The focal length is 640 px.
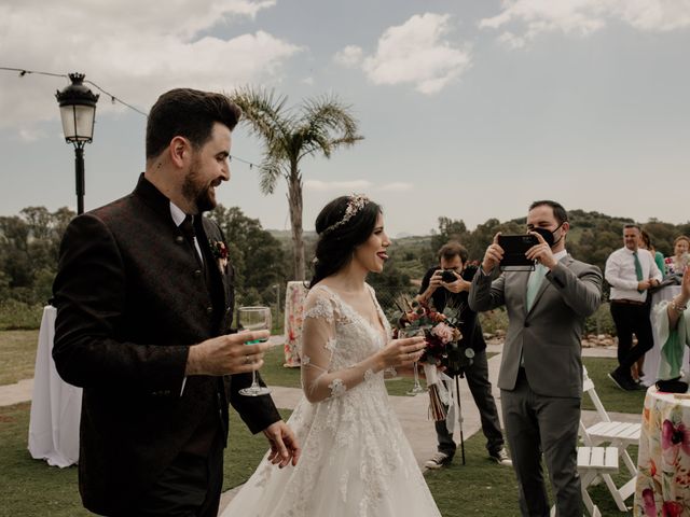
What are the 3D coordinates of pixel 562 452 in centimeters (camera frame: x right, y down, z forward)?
(136, 122, 403)

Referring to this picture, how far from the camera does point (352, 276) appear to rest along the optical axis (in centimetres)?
372

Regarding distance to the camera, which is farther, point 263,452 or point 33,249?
point 33,249

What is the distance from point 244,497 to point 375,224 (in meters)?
1.73

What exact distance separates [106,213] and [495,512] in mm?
4205

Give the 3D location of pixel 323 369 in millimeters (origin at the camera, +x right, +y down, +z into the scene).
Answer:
(-111, 588, 3389)

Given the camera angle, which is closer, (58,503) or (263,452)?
(58,503)

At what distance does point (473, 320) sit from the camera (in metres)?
6.64

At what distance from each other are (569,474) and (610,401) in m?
5.45

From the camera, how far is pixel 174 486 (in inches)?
77.7

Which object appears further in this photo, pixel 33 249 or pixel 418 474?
pixel 33 249

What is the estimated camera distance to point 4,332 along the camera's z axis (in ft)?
69.6

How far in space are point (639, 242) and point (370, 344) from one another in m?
7.89

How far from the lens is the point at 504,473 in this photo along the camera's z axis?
601 centimetres

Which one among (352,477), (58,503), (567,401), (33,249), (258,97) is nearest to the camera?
(352,477)

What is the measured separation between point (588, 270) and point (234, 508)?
270cm

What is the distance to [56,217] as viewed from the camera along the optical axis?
166ft

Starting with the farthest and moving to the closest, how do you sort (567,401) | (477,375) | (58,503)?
(477,375) → (58,503) → (567,401)

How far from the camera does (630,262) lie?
9.88 meters

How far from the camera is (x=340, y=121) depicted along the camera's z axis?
1445cm

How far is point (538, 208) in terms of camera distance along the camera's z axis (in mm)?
4371

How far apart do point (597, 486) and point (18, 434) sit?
650 centimetres

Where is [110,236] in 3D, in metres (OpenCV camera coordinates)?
(-0.71, -0.07, 1.94)
